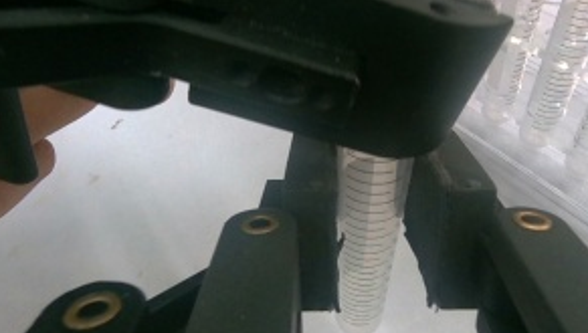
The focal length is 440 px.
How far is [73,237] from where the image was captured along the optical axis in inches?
8.83

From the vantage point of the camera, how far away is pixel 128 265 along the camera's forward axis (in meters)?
0.21

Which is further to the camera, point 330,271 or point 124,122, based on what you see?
point 124,122

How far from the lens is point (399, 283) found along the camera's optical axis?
18.3cm

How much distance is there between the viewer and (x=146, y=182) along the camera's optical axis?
240mm

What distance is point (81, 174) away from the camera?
25.1 cm

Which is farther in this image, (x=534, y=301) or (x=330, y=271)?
(x=330, y=271)

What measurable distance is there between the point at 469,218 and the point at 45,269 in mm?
205

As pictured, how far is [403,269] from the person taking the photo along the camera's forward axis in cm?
18.7

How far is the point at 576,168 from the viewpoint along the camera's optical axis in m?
0.19

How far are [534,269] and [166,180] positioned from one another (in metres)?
0.21

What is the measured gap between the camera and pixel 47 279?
21.1 cm

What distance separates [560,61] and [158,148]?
8.06 inches

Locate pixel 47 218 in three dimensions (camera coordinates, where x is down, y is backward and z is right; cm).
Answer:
(2.6, -23.4, -12.3)

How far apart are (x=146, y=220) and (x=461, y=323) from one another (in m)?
0.15

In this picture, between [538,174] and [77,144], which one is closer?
[538,174]

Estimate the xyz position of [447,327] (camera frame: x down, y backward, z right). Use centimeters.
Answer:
(6.4, -16.8, 6.1)

